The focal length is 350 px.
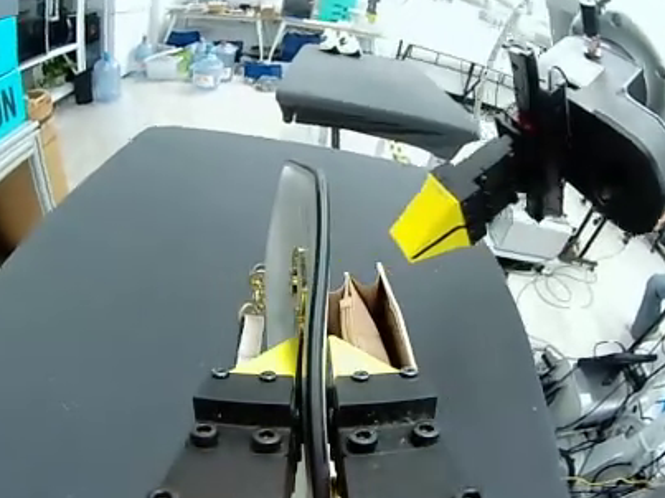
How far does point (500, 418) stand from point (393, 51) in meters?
4.76

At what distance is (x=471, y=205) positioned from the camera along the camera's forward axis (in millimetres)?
176

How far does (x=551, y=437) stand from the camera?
30.0 centimetres

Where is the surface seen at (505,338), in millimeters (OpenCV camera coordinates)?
(228, 122, 410)

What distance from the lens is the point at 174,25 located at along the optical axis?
3677 millimetres

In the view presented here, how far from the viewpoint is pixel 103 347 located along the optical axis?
0.29 meters

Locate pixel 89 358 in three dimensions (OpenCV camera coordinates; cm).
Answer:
(-23.9, 11.7, 27.6)

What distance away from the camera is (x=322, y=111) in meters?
1.04

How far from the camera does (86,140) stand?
2.14 meters

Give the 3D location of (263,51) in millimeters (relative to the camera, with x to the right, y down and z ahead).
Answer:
(-889, -2562, 3975)

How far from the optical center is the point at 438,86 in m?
1.54

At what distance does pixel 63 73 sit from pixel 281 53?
2.73 metres

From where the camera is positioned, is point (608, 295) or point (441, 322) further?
point (608, 295)

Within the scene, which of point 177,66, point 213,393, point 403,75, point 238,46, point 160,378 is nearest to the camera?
point 213,393

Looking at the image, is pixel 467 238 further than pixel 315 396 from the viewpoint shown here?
Yes

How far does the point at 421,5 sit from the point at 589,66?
4769mm

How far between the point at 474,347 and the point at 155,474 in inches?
14.46

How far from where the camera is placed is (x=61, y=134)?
2155 mm

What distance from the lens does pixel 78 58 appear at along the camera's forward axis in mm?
2474

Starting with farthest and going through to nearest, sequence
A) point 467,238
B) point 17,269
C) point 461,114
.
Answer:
point 461,114 → point 17,269 → point 467,238

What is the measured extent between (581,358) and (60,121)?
3955 millimetres

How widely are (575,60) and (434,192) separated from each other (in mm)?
128

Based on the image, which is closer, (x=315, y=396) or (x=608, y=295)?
(x=315, y=396)
